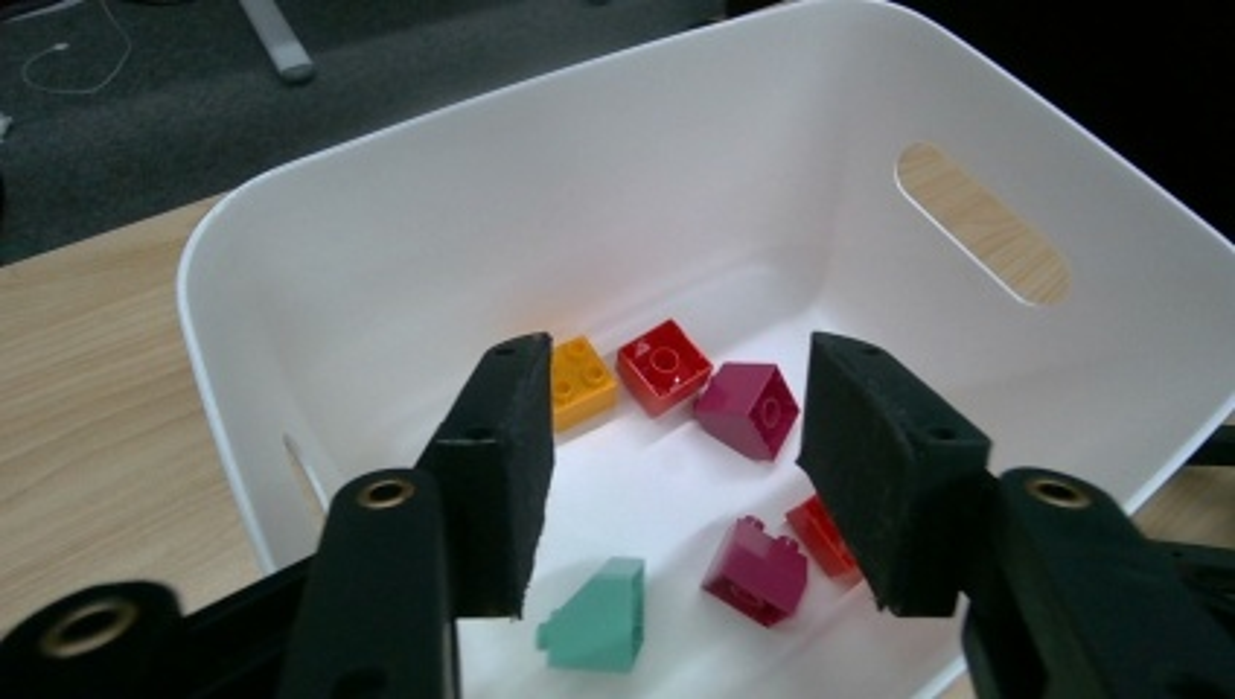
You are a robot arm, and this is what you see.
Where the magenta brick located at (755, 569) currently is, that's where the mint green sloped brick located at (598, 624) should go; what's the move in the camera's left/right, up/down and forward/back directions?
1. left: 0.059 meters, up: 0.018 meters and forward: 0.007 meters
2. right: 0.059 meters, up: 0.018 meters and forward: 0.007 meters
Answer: 2. right: 0.059 meters, up: 0.018 meters and forward: 0.007 meters
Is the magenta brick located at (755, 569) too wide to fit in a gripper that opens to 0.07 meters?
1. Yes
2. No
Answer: 2. No
